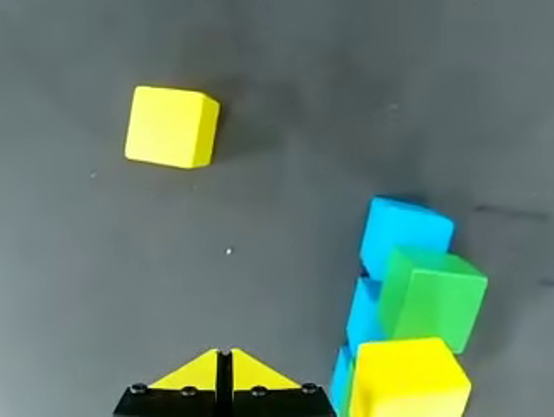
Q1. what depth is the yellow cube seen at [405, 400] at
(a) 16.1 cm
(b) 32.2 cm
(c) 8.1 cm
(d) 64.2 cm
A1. (c) 8.1 cm

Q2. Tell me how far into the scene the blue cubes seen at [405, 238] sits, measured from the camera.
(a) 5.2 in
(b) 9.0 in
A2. (a) 5.2 in

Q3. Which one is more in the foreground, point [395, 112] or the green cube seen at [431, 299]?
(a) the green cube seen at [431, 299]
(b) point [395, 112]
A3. (a) the green cube seen at [431, 299]

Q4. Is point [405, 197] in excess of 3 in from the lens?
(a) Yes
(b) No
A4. (a) Yes

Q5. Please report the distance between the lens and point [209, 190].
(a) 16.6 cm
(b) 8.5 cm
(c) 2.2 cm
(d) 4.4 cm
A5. (a) 16.6 cm

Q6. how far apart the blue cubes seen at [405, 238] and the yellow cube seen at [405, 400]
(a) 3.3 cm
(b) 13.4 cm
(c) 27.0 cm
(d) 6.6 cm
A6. (d) 6.6 cm

